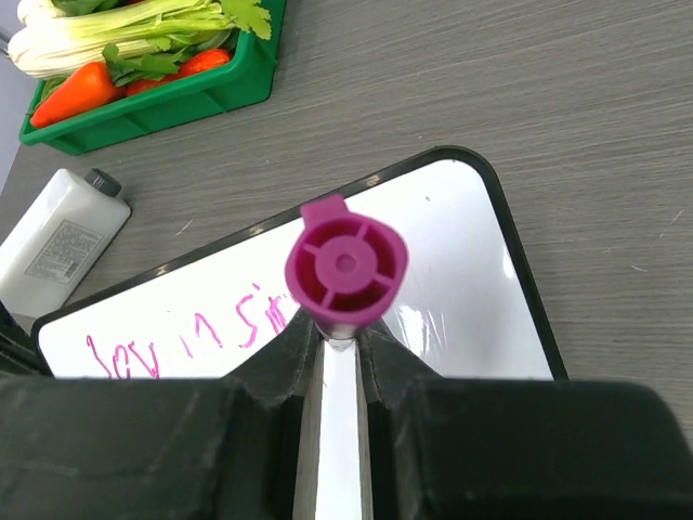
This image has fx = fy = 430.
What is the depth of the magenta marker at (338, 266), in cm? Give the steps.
Actual span ≈ 1.6 cm
Opposite edges: (309, 314), (369, 218)
Span in pixels = √((369 − 309)² + (314 − 218)²) = 113 px
Depth = focal length × actual span ÷ span in pixels = 430 × 1.6 ÷ 113 = 6.1 cm
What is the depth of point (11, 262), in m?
0.43
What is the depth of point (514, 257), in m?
0.17
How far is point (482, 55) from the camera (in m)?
0.34
